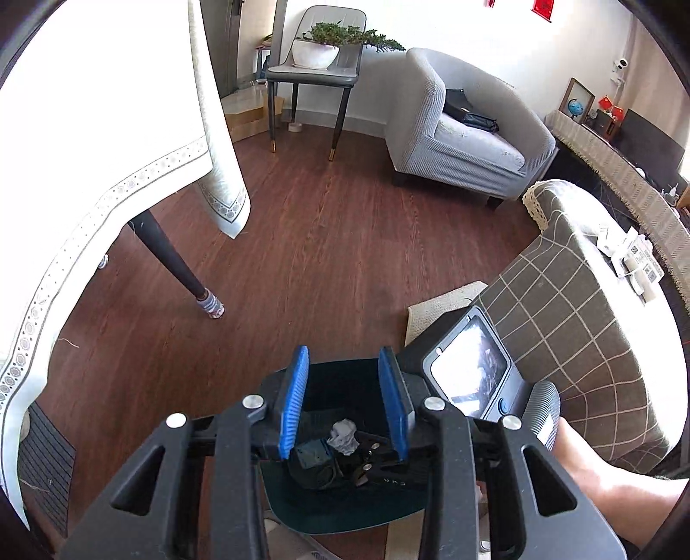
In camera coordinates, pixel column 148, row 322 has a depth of 58.1 centimetres.
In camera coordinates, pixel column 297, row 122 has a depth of 136.8 centimetres.
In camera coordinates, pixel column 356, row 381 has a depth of 40.4 centimetres.
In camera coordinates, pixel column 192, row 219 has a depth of 82.7 centimetres.
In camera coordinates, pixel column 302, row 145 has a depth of 124.8 centimetres.
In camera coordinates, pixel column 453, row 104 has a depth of 94.8 centimetres.
